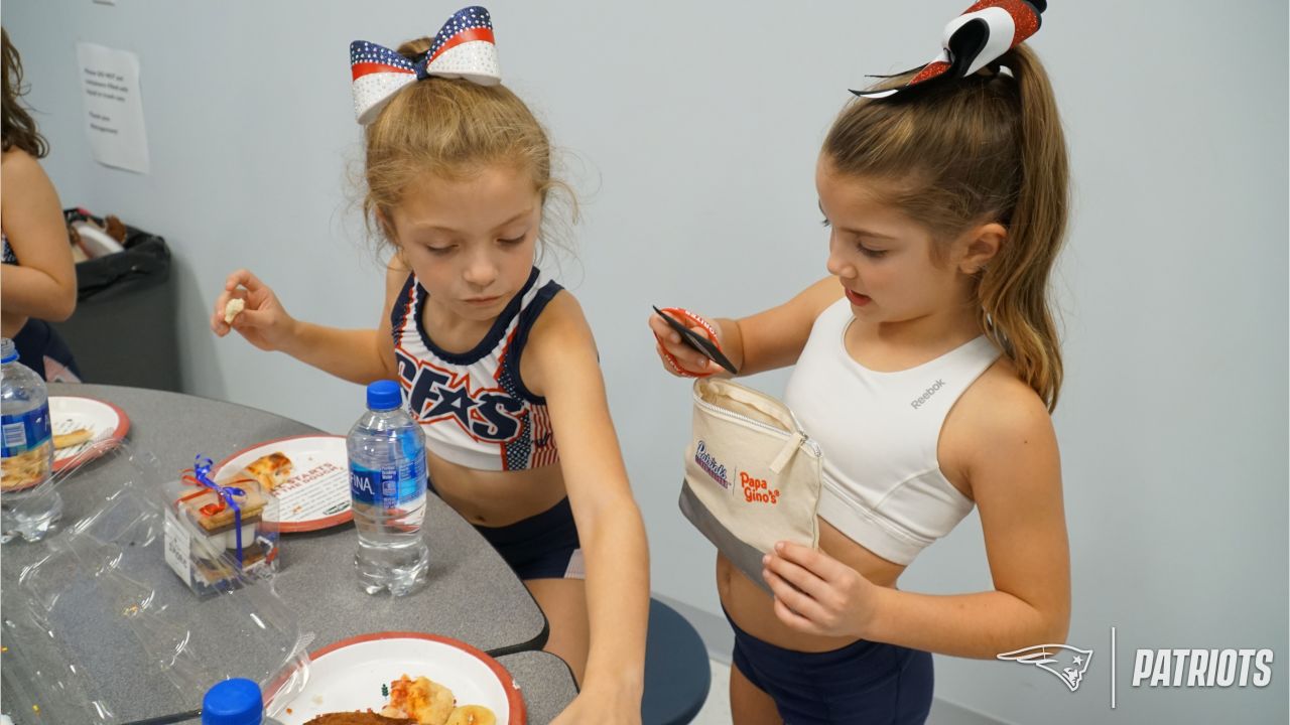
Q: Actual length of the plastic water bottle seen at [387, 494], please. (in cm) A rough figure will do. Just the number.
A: 21
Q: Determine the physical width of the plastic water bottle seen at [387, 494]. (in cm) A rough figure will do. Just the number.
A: 7
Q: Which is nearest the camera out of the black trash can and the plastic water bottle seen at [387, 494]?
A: plastic water bottle
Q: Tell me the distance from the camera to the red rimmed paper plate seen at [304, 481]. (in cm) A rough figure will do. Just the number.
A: 153
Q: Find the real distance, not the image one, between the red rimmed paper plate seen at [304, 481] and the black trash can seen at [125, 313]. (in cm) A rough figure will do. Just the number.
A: 146
